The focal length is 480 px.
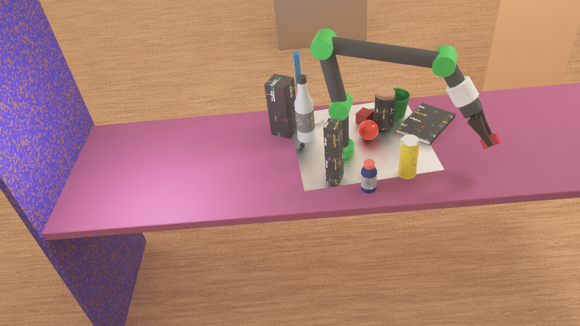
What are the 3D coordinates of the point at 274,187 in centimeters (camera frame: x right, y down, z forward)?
(-4.6, 7.2, 144.6)

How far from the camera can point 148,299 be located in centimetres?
199.0

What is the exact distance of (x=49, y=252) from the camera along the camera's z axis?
4.679 ft

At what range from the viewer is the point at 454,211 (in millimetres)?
2200

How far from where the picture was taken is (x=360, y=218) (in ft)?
7.28

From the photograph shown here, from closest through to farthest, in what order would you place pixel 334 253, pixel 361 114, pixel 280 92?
pixel 280 92, pixel 361 114, pixel 334 253

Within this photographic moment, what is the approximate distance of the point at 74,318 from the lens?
1.95 m

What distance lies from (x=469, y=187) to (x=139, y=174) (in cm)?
101.0

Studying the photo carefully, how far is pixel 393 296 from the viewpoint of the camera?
1.89 metres

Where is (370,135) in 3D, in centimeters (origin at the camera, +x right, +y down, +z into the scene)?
(25.7, -8.9, 153.8)

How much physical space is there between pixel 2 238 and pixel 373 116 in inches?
74.35

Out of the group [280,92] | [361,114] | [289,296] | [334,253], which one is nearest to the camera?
[280,92]

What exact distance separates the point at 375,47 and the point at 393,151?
37.6 cm

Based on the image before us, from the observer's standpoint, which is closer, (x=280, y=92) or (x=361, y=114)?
(x=280, y=92)

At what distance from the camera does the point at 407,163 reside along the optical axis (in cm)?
137.2

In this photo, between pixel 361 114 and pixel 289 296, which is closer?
pixel 361 114

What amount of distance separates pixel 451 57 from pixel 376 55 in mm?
195

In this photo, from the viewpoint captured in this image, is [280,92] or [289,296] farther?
[289,296]

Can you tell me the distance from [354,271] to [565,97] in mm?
1020

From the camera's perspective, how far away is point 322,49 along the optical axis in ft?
4.21

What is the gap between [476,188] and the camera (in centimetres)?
136.6

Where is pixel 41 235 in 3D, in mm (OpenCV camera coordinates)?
(-713, 210, 1388)

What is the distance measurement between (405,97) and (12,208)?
206.2 centimetres
